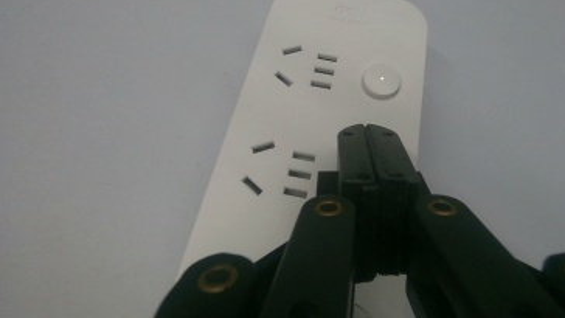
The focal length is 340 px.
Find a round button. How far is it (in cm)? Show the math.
Pixel: (382, 81)
Opposite edges: (362, 81), (401, 81)
Span in the image = 401 − 362 = 39 px
True span ≈ 1.5 cm
Depth = focal length × true span ÷ span in the image = 340 × 1.5 ÷ 39 = 13.1 cm
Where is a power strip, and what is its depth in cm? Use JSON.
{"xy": [337, 73], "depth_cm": 12.9}
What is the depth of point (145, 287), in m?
0.122
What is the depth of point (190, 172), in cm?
14.1
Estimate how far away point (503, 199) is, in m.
0.145
